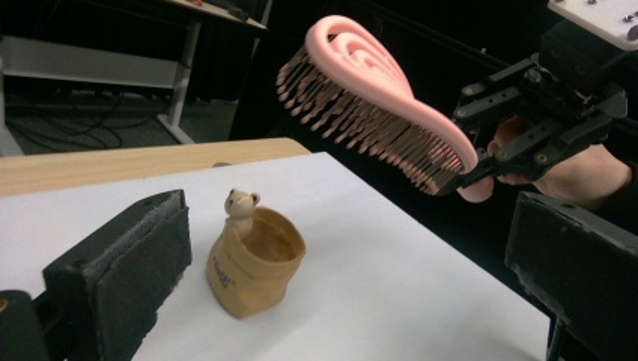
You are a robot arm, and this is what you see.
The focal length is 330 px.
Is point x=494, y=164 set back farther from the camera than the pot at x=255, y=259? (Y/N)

N

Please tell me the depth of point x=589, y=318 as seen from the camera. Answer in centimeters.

6.7cm from the camera.

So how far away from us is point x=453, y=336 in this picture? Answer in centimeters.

Close to 40.1cm.

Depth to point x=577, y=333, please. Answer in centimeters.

About 6.9cm.

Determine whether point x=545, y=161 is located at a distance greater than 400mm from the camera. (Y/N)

N

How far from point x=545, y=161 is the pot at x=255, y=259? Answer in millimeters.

roughly 216mm

